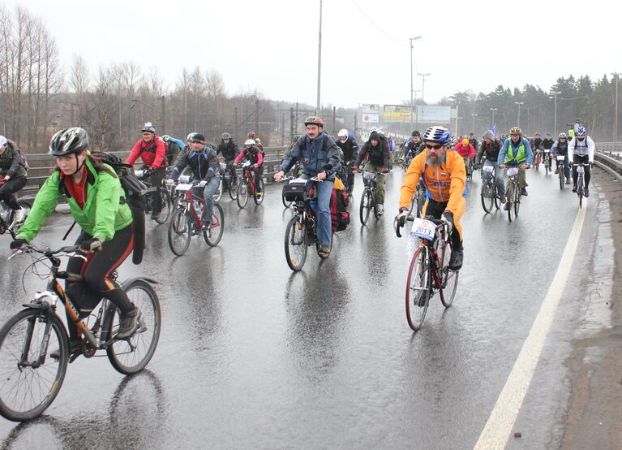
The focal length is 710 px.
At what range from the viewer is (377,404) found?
4.63 meters

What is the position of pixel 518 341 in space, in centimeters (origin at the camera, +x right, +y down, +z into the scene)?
(179, 100, 611)

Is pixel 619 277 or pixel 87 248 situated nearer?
pixel 87 248

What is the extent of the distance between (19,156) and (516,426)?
9.40 meters

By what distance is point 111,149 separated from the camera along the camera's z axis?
160ft

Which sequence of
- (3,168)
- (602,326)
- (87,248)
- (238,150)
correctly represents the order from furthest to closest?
(238,150) → (3,168) → (602,326) → (87,248)

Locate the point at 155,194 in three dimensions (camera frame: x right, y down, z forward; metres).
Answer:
(-3.06, -0.60, 13.91)

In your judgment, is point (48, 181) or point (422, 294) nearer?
point (48, 181)

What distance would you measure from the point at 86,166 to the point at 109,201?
0.91ft

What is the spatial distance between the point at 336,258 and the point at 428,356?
4.70m

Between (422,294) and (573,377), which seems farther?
(422,294)

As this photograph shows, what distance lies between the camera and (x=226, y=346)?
19.6 feet

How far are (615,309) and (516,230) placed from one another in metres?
6.34

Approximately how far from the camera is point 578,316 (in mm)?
6922

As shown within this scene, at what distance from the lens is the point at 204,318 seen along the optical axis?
6.90 metres

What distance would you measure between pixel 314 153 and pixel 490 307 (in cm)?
364

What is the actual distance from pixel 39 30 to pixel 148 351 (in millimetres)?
65781

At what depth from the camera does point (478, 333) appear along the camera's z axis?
251 inches

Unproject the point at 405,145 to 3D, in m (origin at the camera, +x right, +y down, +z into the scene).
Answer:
(3.12, -2.60, 23.25)

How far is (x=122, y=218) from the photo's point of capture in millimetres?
5023

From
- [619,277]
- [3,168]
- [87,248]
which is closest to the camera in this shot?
[87,248]

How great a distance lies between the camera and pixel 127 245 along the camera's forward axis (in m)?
5.07

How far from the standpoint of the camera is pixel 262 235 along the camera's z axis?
12812mm
